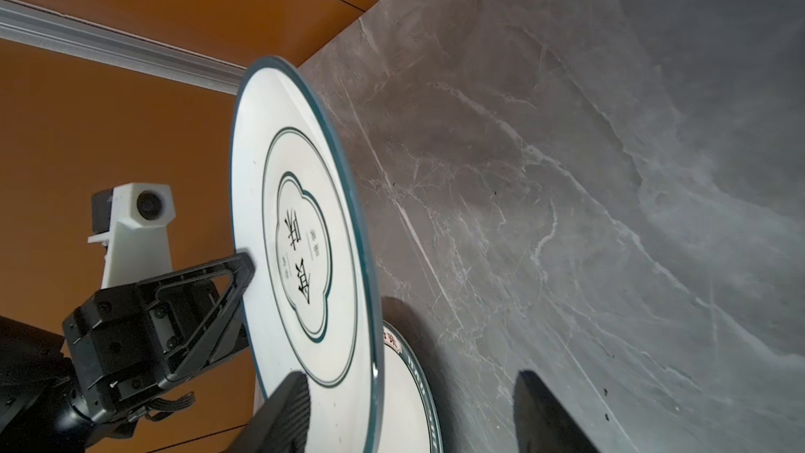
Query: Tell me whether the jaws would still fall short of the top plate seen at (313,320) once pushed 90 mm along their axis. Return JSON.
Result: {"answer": false}
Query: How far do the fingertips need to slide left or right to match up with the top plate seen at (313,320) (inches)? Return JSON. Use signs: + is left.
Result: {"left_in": 1.9}
